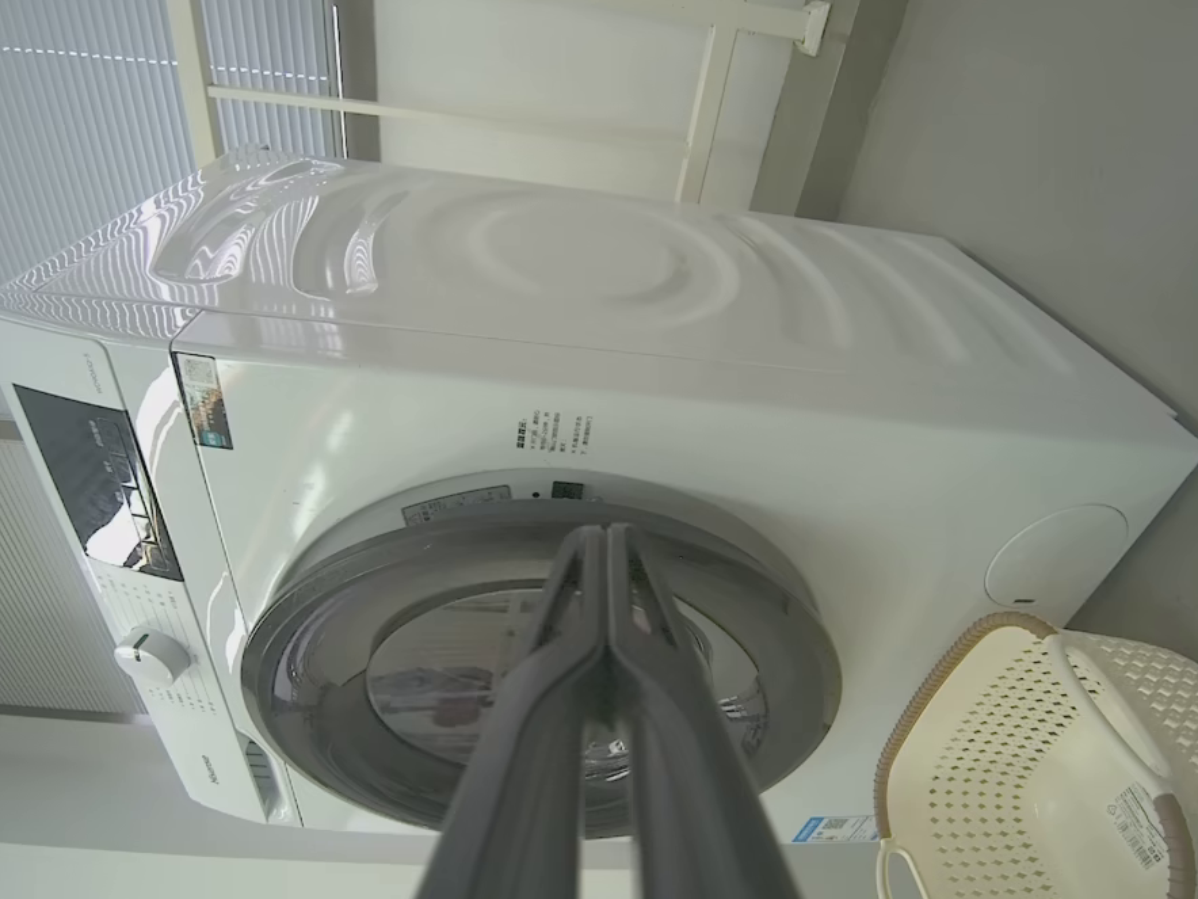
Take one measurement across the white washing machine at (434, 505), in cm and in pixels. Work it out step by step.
Real size ≈ 77.1 cm
Edges: (40, 462), (1100, 580)
Size in pixels = √((1100 − 40)² + (580 − 462)²) = 1067 px
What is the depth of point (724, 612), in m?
0.456
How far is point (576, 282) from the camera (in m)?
0.506
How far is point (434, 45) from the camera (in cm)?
110.1
